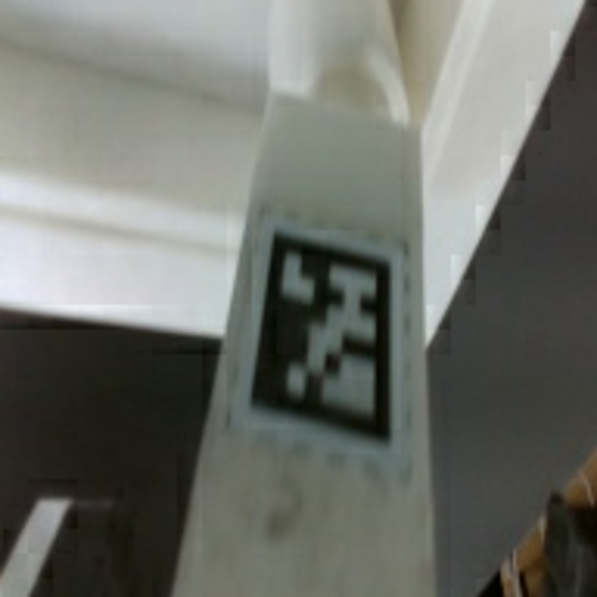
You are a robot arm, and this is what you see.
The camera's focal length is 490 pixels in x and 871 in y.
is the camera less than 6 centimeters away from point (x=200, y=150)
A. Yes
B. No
B

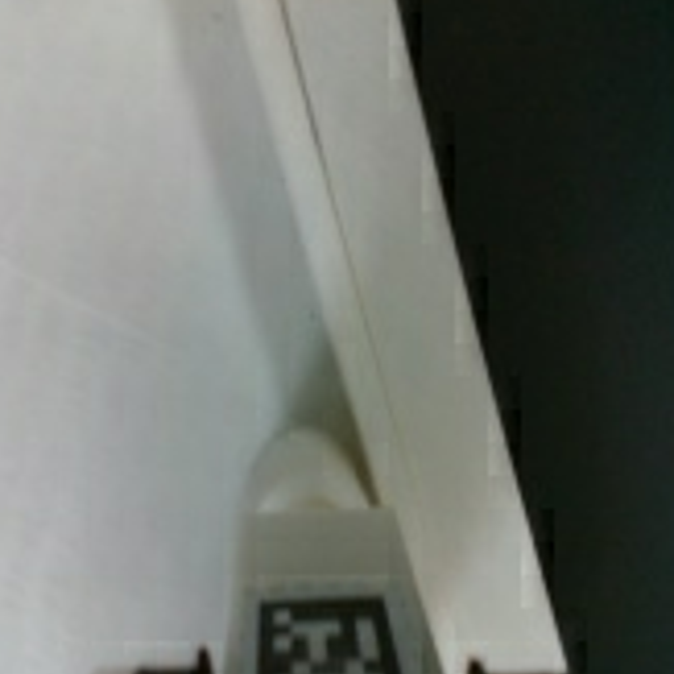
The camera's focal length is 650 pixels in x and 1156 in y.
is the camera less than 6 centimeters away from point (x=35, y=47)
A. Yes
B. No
B

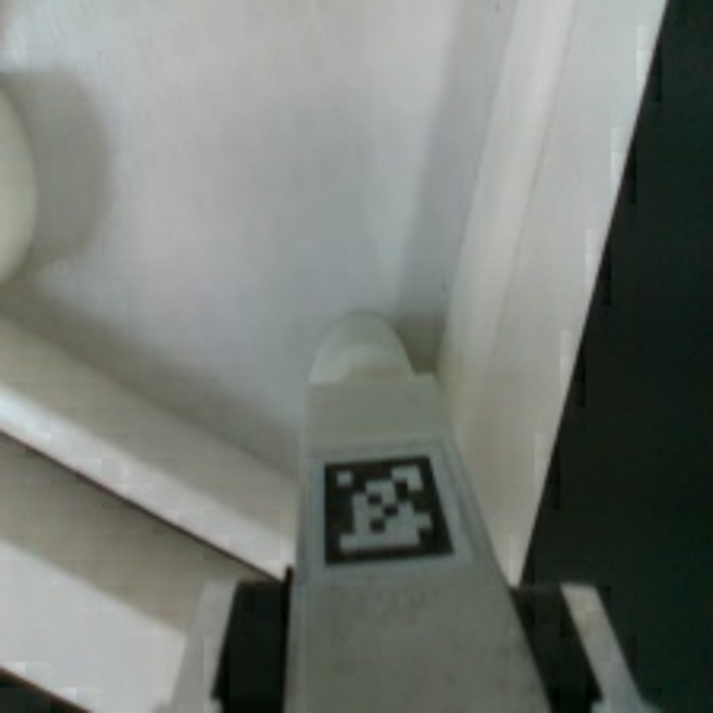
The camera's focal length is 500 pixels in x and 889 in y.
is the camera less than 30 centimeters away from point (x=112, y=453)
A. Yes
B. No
A

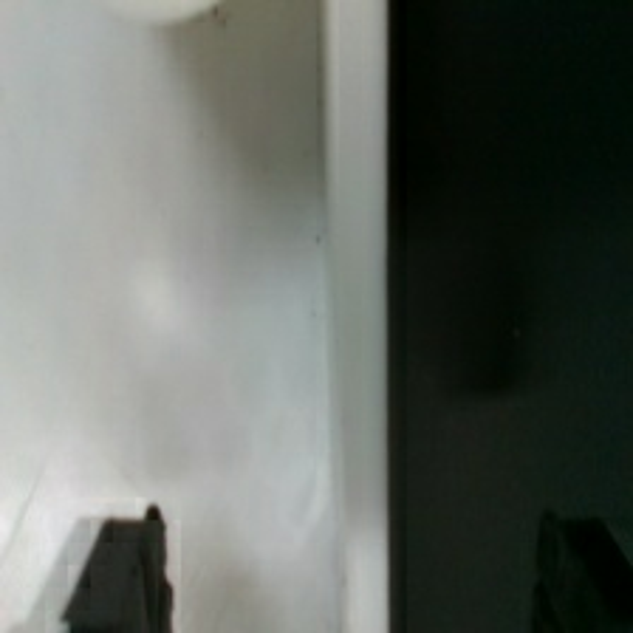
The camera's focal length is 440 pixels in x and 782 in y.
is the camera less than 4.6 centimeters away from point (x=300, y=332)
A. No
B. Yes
A

